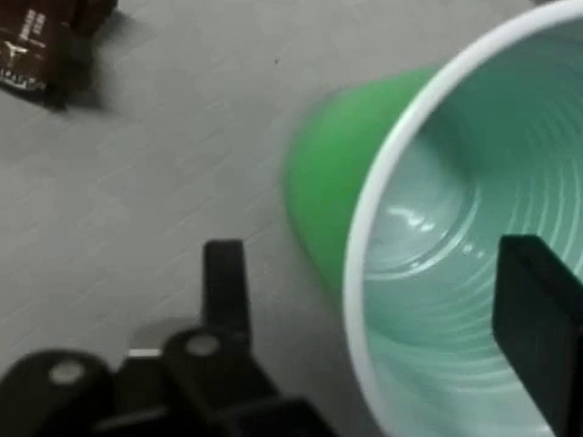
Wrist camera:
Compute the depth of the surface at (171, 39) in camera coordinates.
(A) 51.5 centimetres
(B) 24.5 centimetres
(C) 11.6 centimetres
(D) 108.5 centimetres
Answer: B
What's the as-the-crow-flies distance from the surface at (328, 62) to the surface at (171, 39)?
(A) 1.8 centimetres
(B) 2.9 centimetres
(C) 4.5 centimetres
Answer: C
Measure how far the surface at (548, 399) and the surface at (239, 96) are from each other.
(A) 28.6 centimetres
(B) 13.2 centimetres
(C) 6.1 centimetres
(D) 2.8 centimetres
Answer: B
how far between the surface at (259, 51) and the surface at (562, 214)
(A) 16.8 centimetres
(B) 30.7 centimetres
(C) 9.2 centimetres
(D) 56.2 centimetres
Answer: C
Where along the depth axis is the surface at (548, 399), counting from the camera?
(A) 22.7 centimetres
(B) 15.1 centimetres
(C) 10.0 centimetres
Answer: B
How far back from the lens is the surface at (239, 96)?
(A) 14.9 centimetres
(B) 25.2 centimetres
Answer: B
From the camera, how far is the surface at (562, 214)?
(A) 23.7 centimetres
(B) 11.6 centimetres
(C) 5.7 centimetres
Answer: A
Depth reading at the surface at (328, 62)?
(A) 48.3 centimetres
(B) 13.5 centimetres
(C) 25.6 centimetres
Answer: C
